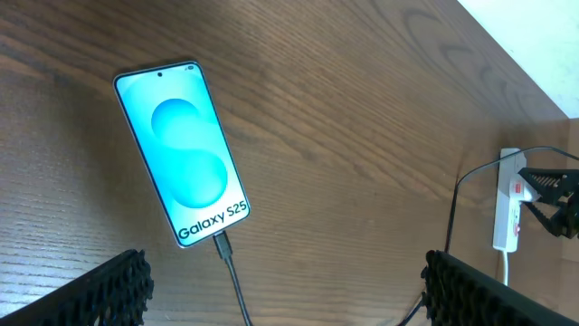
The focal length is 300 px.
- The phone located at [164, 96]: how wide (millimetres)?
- roughly 68 mm
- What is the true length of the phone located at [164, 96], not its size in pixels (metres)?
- roughly 0.145 m
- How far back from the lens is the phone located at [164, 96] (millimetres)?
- roughly 236 mm
